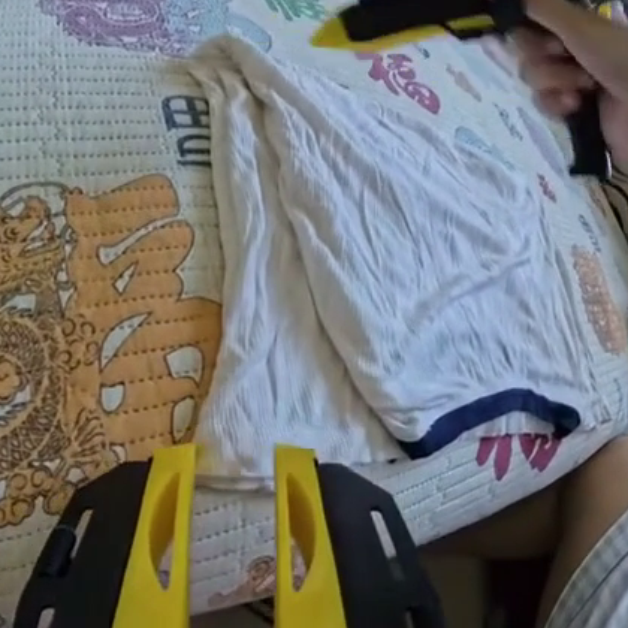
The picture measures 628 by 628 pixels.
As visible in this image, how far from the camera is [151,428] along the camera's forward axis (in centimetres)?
15.3

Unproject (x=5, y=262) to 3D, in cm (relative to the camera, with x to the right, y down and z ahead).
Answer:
(-12.6, -3.0, 14.9)

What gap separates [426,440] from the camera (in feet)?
0.745

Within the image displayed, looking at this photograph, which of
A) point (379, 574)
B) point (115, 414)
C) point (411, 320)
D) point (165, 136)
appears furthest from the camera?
point (411, 320)

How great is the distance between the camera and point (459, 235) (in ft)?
1.102

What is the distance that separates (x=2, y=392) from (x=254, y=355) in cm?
11.0

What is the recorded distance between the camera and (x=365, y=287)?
0.252 metres

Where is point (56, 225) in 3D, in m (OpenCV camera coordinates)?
(-0.112, -0.047, 0.168)

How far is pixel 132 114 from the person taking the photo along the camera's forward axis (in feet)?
0.710

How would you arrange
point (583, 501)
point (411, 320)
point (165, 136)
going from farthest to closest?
point (583, 501) > point (411, 320) > point (165, 136)

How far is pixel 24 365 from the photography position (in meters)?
0.137

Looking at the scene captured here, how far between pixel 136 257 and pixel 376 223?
6.23 inches

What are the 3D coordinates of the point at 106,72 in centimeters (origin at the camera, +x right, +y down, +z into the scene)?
(-11.3, -15.4, 22.0)

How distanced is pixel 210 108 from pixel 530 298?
0.999ft

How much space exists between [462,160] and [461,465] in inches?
11.17

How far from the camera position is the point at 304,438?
19.0cm

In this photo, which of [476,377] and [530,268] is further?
[530,268]

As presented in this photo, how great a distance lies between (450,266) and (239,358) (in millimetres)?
193

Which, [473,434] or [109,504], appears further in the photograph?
[473,434]

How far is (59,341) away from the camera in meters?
0.149

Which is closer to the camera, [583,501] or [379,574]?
[379,574]

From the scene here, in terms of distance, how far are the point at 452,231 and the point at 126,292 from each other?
9.96 inches

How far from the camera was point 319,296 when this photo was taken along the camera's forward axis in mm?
227
